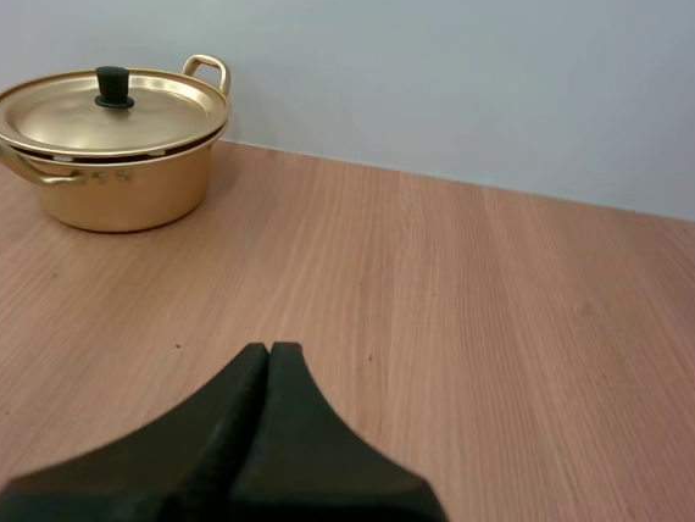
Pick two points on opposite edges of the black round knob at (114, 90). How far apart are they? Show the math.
Actual span ≈ 2.9 cm
Edge pixels: (114, 66), (114, 107)
Apparent span = 107 - 66 = 41 px
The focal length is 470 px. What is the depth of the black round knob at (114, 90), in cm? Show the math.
Depth = focal length · actual span / apparent span = 470 · 2.9 / 41 = 33.2 cm
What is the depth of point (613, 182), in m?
0.462
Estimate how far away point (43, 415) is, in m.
0.227
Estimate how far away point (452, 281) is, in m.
0.348
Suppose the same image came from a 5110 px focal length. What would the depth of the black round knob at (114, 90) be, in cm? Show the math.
Depth = focal length · actual span / apparent span = 5110 · 2.9 / 41 = 361.4 cm
